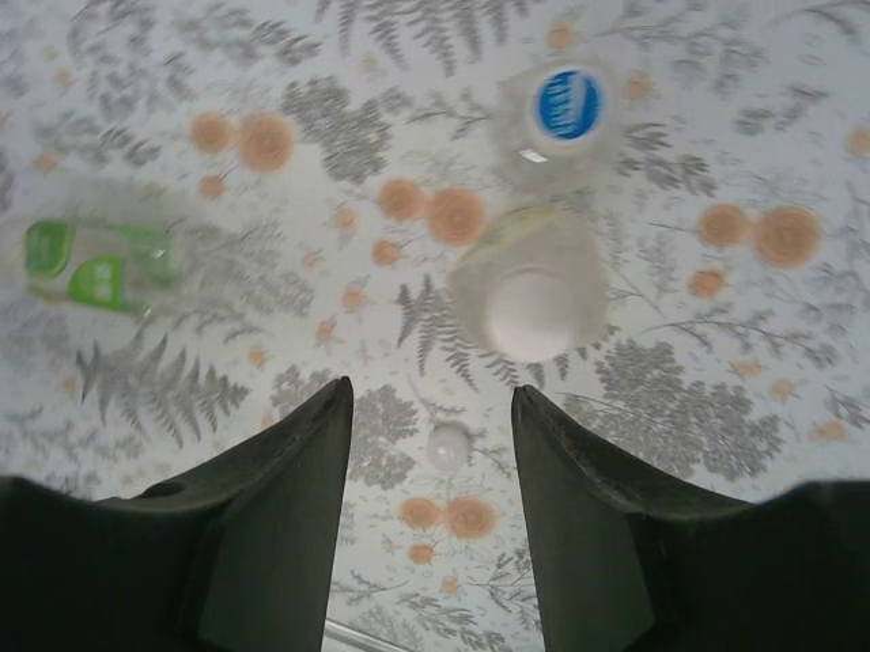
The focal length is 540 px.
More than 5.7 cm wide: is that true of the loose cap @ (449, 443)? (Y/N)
N
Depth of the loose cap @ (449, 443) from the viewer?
I'd say 41.5 cm.
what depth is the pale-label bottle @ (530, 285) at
16.2 cm, roughly.
